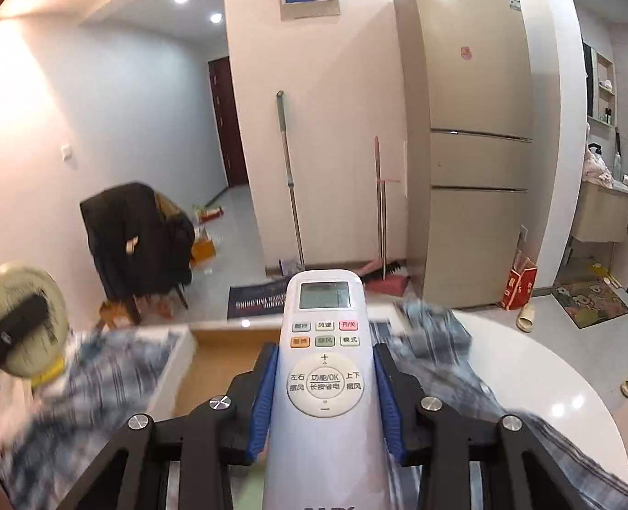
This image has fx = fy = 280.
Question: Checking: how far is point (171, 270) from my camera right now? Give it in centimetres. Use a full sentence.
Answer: From the lens, point (171, 270) is about 140 cm away.

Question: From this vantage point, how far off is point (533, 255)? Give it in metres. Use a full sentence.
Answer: The camera sees point (533, 255) at a depth of 1.29 m.

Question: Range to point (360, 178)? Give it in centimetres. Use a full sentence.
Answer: Seen from the camera, point (360, 178) lies at a depth of 156 cm.

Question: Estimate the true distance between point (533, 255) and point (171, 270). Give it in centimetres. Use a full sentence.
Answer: The segment joining point (533, 255) and point (171, 270) has a length of 208 cm.

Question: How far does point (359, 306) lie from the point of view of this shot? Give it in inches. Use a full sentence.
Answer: Point (359, 306) appears at a camera distance of 5 in.

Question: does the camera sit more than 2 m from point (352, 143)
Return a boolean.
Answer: false

